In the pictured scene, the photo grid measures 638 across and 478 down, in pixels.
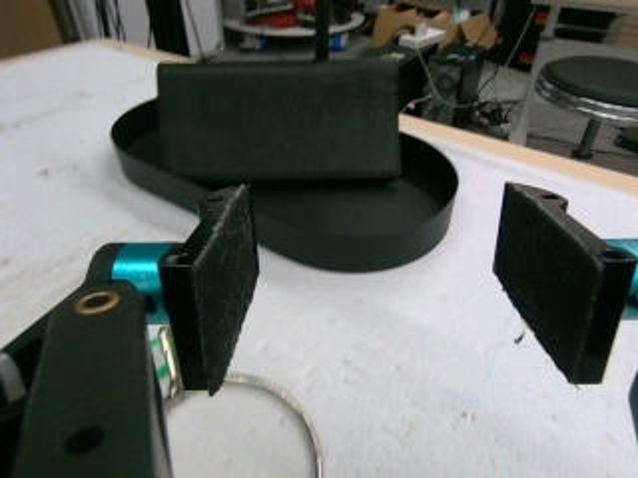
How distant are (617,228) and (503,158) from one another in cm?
11.6

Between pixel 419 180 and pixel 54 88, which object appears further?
pixel 54 88

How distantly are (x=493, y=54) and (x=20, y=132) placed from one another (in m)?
2.658

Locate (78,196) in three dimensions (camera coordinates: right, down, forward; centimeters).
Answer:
(-18.2, -3.3, 33.7)

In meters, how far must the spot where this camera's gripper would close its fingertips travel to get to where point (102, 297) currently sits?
0.063

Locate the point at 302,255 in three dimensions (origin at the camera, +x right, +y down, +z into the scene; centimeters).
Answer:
(-1.0, 1.1, 27.0)

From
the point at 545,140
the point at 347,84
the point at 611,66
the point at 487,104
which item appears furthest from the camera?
the point at 487,104

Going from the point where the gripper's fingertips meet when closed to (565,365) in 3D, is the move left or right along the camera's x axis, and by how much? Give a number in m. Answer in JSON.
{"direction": "right", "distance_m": 0.034}

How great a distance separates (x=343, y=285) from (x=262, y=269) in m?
0.053

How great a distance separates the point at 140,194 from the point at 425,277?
0.734 feet

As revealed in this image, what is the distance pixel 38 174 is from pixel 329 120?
242 millimetres

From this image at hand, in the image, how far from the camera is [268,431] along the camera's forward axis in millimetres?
192

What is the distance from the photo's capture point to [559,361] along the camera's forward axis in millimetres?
86

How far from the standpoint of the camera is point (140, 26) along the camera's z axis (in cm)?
134.7

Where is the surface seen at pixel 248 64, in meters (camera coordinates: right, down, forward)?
(-0.053, -0.132, 0.330)

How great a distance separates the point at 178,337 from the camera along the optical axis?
80 millimetres

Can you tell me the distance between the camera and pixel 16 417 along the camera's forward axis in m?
0.061

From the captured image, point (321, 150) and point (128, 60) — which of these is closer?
point (321, 150)

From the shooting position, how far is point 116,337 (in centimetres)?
6.5

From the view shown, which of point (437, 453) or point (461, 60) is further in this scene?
point (461, 60)

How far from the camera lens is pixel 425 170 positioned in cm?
35.0

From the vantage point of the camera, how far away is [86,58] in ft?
1.978

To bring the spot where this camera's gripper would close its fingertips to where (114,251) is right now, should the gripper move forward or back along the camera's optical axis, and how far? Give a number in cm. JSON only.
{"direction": "back", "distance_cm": 2.0}

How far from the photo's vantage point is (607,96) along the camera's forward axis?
0.835 m

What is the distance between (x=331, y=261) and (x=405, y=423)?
104 millimetres

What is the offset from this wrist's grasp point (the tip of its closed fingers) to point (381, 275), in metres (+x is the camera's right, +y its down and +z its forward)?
(0.024, 0.014, 0.155)

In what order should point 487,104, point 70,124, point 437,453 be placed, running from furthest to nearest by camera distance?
1. point 487,104
2. point 70,124
3. point 437,453
